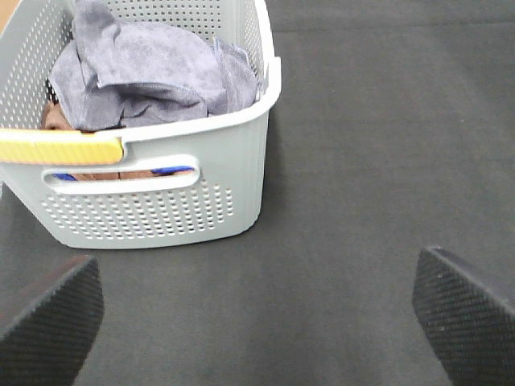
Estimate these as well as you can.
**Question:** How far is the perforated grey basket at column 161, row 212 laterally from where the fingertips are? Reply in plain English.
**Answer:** Just about 8.5 centimetres left.

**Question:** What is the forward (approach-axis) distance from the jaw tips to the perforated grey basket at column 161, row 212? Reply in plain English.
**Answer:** Approx. 23.4 centimetres.

